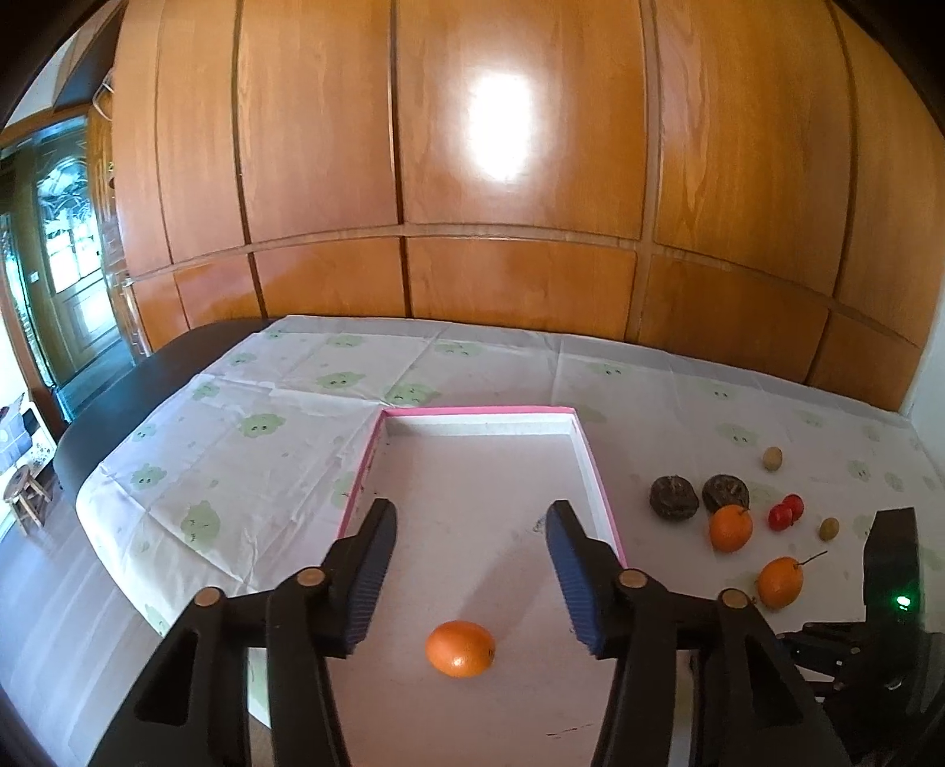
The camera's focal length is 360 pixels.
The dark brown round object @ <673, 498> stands 1.8 cm high.
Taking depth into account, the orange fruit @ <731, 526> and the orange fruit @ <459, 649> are 22.1 cm apart.
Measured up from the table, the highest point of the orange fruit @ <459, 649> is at 3.2 cm.
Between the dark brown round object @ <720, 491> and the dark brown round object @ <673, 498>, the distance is 5.4 cm.
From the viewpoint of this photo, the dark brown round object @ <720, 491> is 25.8 cm away.
